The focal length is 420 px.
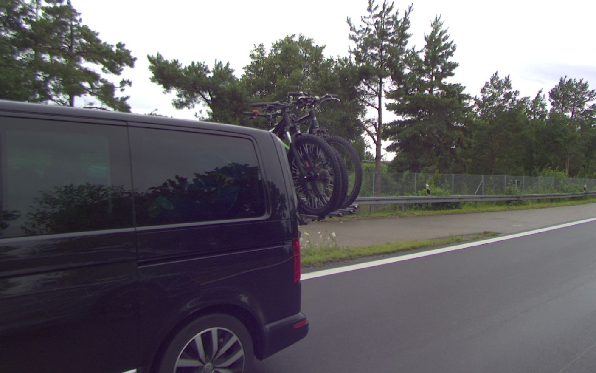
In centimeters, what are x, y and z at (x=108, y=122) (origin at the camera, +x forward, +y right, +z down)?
(234, -104, -34)

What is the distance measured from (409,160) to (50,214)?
25791 millimetres

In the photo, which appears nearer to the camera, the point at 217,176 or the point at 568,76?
the point at 217,176

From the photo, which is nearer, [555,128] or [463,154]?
[463,154]

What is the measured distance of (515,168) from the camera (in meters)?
36.1

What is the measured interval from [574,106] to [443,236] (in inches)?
1736

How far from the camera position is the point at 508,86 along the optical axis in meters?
34.5

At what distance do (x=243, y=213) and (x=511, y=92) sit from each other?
36132 mm

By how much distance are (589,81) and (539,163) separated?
10987 mm

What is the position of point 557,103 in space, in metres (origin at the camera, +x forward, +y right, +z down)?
(44.65, 28.07, -8.62)

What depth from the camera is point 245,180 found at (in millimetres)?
2872

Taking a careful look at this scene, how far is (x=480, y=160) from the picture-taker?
3451 centimetres

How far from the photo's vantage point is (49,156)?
84.4 inches

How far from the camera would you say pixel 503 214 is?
1836cm

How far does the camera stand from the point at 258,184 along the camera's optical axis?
2836 millimetres

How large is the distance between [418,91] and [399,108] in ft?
13.3

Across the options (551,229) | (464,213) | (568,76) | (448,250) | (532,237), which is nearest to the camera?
(448,250)

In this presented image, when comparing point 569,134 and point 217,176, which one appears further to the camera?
point 569,134

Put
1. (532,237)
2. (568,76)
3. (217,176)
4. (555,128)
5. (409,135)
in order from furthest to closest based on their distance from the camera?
(568,76)
(555,128)
(409,135)
(532,237)
(217,176)

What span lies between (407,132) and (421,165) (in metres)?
3.81

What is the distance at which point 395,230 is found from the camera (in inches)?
500

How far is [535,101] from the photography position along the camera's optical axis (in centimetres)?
4139

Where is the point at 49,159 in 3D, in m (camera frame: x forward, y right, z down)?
(2.19, -1.27, -0.13)
